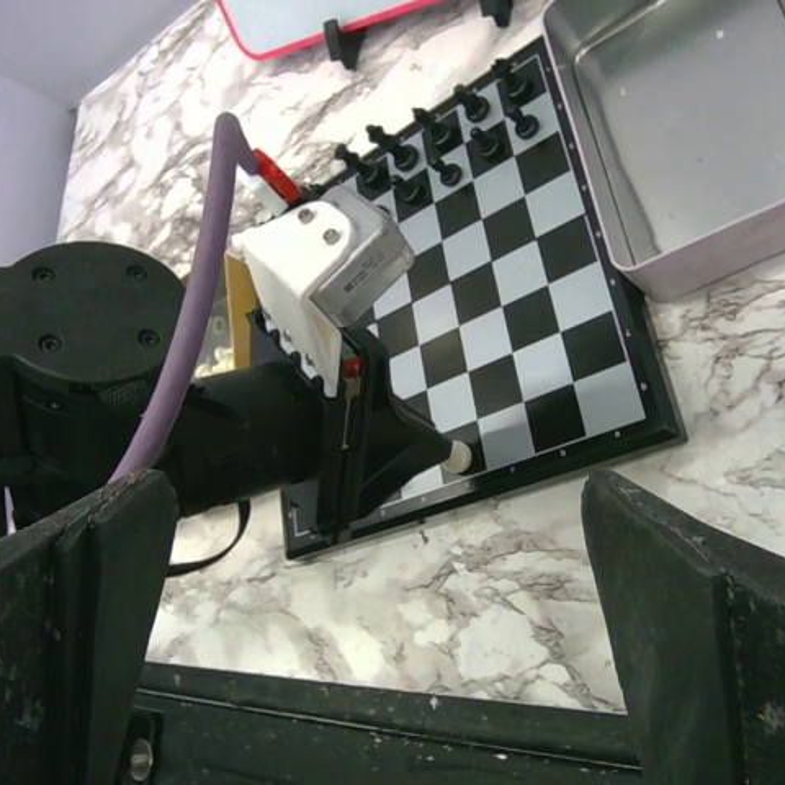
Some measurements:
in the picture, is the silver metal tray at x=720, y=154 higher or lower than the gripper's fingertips Higher.
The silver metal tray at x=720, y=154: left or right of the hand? Right.
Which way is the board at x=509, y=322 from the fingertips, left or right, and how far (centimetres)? Right: 7.1 cm.
